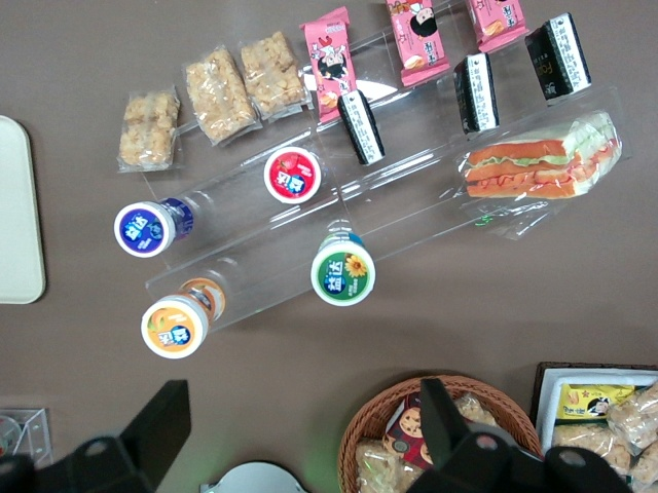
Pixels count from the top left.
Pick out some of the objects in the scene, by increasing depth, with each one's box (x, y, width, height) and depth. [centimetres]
wrapped sandwich: [461, 111, 161, 88]; 29.0 cm
small white round container: [310, 232, 66, 74]; 33.4 cm
small white round container: [141, 278, 84, 81]; 34.4 cm
small white round container: [263, 147, 59, 57]; 38.2 cm
black wrapped candy bar: [525, 12, 66, 89]; 38.3 cm
black wrapped candy bar: [453, 53, 47, 81]; 38.7 cm
small white round container: [114, 201, 62, 57]; 39.1 cm
black wrapped candy bar: [338, 89, 47, 76]; 39.3 cm
pink snack packet: [387, 0, 63, 86]; 45.2 cm
pink snack packet: [300, 6, 57, 117]; 45.2 cm
clear plastic tray: [145, 1, 477, 329]; 55.0 cm
yellow snack packet: [556, 384, 79, 36]; 55.6 cm
brown wicker basket: [338, 375, 203, 118]; 57.1 cm
white plastic board: [0, 116, 45, 188]; 57.4 cm
clear plastic tray: [0, 409, 52, 59]; 61.9 cm

